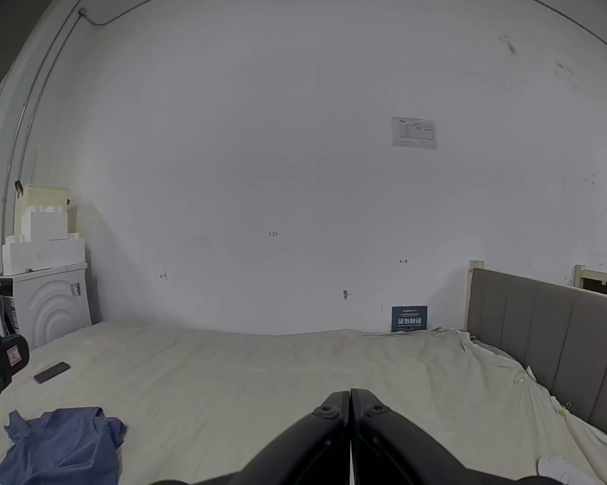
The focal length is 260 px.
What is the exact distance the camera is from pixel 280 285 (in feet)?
4.053

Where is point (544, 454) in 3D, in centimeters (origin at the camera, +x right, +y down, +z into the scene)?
(43.6, 39.2, 22.3)

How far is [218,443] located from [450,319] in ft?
3.757

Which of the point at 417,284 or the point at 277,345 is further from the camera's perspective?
the point at 417,284

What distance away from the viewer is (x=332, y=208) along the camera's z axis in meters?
1.206

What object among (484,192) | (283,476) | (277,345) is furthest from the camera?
(484,192)

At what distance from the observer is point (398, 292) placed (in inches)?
45.49

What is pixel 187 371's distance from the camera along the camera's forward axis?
0.759 meters

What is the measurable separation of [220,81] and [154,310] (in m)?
1.321

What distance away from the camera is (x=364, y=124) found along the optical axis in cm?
118.7

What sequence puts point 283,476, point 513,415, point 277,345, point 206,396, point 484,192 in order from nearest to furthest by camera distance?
point 283,476
point 513,415
point 206,396
point 277,345
point 484,192

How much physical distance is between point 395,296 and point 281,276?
0.546 meters

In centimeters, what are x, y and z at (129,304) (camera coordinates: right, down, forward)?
(-108.5, 33.0, 137.8)

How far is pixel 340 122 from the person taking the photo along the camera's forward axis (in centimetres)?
120.4

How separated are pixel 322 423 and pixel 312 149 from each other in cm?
125.6

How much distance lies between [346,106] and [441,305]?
109.2cm

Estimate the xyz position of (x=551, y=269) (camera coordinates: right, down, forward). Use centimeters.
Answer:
(138.4, 10.4, 101.6)

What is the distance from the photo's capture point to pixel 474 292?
954 mm

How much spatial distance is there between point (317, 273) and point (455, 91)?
1.226 meters

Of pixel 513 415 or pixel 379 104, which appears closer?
pixel 513 415

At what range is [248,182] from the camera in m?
1.265

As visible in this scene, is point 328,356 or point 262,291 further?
point 262,291

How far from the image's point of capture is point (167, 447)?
399 millimetres
